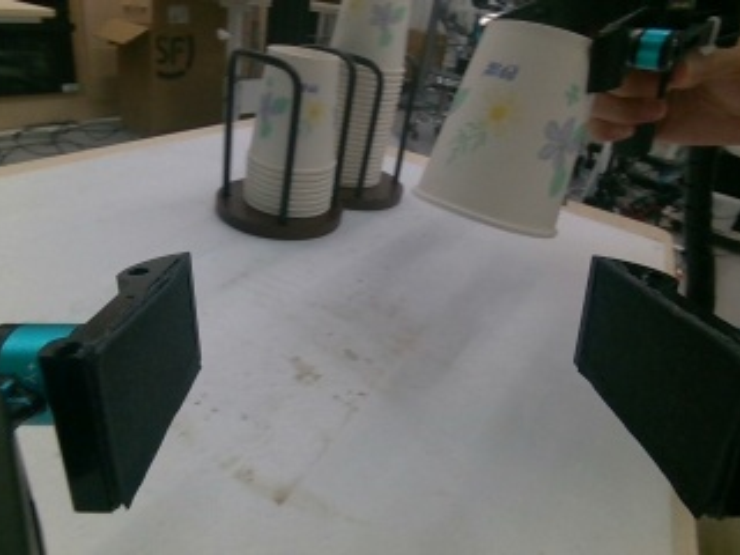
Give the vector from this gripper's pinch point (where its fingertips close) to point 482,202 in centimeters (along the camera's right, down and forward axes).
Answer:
(4.5, -4.0, 10.5)

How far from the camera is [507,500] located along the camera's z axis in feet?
0.70

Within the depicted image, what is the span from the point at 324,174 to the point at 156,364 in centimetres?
33.2

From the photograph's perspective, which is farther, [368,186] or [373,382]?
[368,186]

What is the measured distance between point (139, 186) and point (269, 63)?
177 millimetres

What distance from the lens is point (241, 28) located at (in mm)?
2297

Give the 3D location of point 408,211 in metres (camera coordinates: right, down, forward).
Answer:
(0.036, -0.063, 0.485)

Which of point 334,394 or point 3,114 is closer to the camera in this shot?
point 334,394

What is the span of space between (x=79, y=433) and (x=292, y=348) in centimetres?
21.1

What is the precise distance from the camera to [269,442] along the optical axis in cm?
21.7

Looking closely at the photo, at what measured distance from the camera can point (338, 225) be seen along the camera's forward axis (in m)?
0.42

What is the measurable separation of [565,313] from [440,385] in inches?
5.60

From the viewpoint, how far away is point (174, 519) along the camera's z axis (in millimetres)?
179

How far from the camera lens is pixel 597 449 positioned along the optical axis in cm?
25.1

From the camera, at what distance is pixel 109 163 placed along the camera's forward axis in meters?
0.46

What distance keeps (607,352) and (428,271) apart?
0.29 m

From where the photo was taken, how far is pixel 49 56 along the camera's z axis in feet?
7.80

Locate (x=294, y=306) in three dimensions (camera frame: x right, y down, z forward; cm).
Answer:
(-4.7, 1.8, 31.1)

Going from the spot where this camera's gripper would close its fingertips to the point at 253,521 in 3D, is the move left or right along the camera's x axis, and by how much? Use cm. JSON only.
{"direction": "left", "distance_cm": 4.7}

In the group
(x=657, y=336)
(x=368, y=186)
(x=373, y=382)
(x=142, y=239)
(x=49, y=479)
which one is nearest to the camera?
(x=657, y=336)

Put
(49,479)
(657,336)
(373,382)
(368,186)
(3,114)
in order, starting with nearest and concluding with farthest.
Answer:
1. (657,336)
2. (49,479)
3. (373,382)
4. (368,186)
5. (3,114)

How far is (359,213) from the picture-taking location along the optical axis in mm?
459

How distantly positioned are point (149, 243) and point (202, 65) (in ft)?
8.09

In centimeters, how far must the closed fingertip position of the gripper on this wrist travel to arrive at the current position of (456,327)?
21.7

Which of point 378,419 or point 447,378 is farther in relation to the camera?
point 447,378

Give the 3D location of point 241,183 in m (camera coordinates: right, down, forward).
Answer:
(-0.113, -0.082, 0.435)

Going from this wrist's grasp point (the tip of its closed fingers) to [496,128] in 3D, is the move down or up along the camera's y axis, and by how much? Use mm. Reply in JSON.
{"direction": "up", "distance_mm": 70}
